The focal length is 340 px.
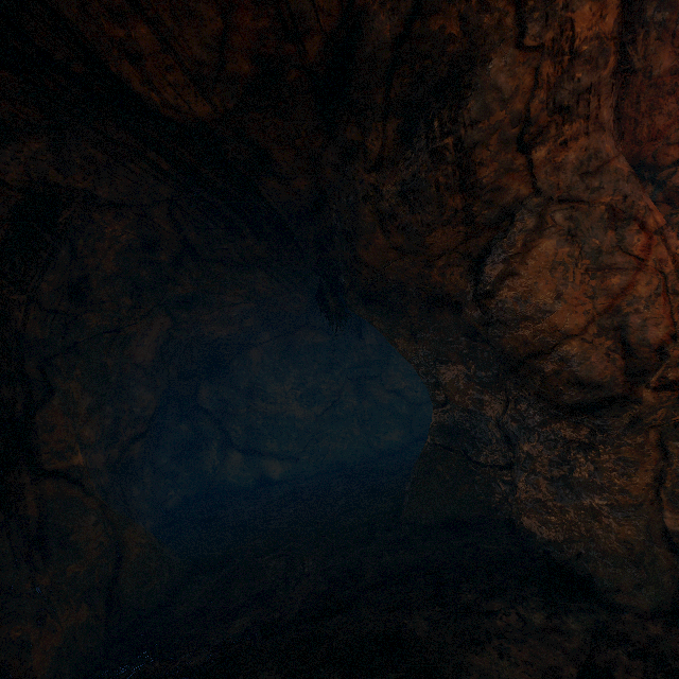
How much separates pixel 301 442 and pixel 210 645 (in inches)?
282

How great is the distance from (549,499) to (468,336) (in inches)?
81.5

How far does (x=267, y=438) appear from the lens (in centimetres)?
1015

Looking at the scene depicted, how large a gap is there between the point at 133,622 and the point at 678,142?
7.96 meters

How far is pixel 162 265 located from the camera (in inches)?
224

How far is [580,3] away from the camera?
2.40 metres

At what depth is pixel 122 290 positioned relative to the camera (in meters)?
5.25

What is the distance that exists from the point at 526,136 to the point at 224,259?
4840mm

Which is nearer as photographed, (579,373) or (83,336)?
(579,373)

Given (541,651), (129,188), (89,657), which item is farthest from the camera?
(129,188)

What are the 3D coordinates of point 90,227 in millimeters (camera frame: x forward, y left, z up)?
(4395, 3220, 1449)

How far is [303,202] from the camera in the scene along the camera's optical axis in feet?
16.5

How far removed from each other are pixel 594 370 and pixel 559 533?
4.82 feet

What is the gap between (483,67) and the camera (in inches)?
104

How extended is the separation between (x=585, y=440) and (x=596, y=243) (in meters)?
1.77

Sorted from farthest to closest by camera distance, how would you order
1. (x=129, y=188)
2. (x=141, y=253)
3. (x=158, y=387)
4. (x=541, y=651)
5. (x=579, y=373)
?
(x=158, y=387) → (x=141, y=253) → (x=129, y=188) → (x=579, y=373) → (x=541, y=651)

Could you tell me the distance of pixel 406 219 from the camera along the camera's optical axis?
3611 mm

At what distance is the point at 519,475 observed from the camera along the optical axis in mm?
3695

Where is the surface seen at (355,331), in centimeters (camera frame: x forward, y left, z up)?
(1009, -49, 24)

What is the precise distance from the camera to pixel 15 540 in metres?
3.23

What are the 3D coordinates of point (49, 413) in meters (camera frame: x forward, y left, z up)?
(4.04, 3.46, -0.88)

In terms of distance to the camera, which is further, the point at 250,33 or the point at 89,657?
the point at 89,657

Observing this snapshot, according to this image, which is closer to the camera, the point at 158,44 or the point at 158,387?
the point at 158,44
